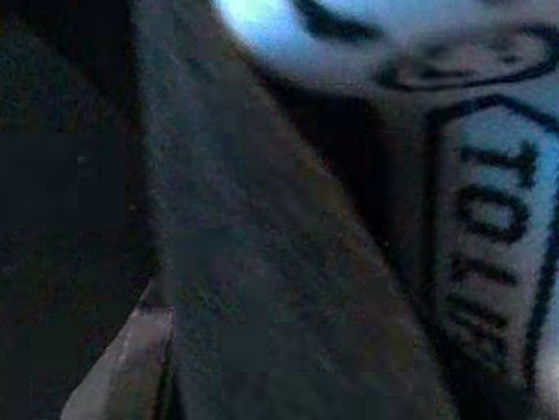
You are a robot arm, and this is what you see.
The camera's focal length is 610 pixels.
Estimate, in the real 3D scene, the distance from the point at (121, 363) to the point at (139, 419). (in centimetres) 1.0 centimetres
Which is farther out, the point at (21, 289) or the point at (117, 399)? the point at (21, 289)
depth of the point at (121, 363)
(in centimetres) 7.6 centimetres
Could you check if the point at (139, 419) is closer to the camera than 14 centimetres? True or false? true
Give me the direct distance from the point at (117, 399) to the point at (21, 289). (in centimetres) 21.8 centimetres
